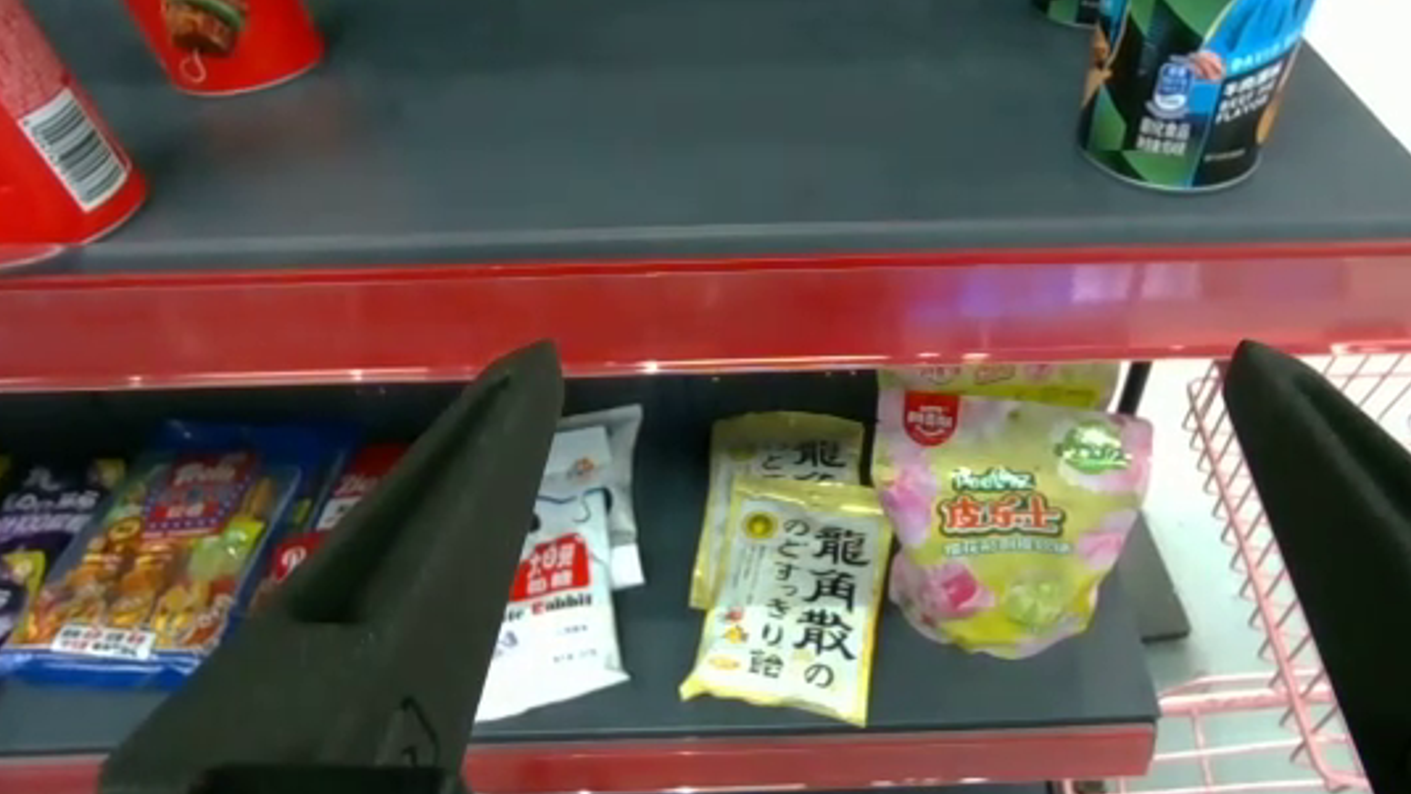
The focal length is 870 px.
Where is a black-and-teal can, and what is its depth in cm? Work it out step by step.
Pixel: (1190, 61)
Opposite edges: (1098, 18), (1292, 68)
Span in pixels = sqrt((1292 - 1098)^2 + (68 - 18)^2) = 200 px
Actual span ≈ 6.6 cm
Depth = focal length * actual span / span in pixels = 870 * 6.6 / 200 = 28.7 cm
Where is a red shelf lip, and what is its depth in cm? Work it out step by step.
Pixel: (642, 317)
Opposite edges: (720, 260), (724, 371)
Span in pixels = sqrt((724 - 720)^2 + (371 - 260)^2) = 111 px
Actual span ≈ 3.9 cm
Depth = focal length * actual span / span in pixels = 870 * 3.9 / 111 = 30.6 cm
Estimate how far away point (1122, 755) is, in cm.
62.4
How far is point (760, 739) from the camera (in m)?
0.61
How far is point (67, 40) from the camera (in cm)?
44.6
